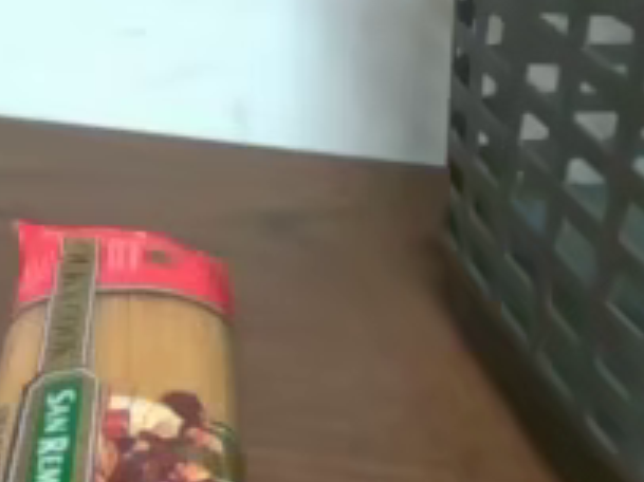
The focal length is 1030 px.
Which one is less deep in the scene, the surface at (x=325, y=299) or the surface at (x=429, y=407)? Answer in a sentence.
The surface at (x=429, y=407) is in front.

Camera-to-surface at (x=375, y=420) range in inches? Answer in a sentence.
Its depth is about 15.7 inches.

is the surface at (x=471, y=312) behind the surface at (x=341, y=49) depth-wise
no

